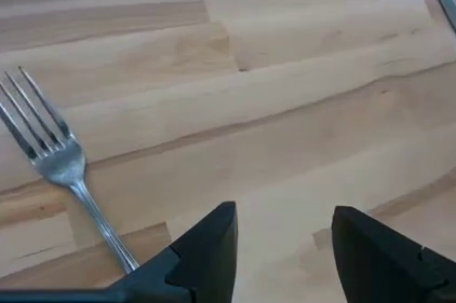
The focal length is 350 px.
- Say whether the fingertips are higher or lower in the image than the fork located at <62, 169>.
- Lower.
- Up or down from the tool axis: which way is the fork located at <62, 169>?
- Down.
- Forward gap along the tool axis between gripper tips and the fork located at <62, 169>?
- Approximately 10.5 centimeters.
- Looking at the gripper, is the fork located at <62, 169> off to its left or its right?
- Left.
